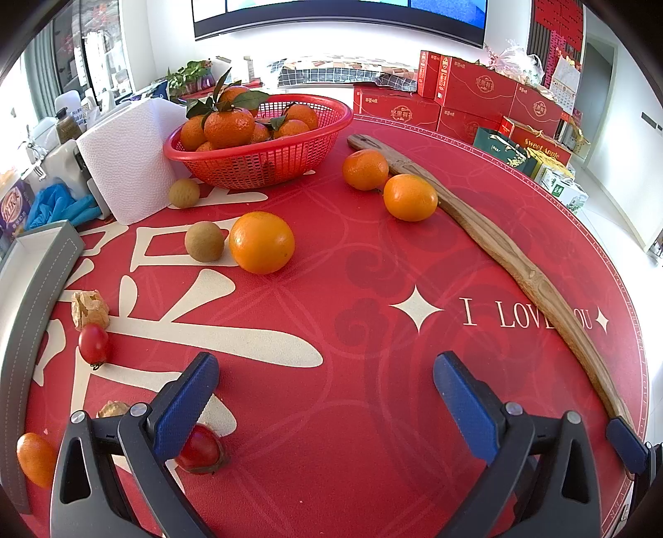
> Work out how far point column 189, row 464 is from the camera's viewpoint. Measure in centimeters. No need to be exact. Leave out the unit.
7
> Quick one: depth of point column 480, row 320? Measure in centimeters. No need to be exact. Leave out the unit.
13
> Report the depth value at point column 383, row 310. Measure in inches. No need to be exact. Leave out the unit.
5
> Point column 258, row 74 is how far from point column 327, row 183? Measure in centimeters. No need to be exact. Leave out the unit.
160
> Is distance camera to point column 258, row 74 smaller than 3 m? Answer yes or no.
Yes.
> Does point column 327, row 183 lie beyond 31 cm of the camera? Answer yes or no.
No.
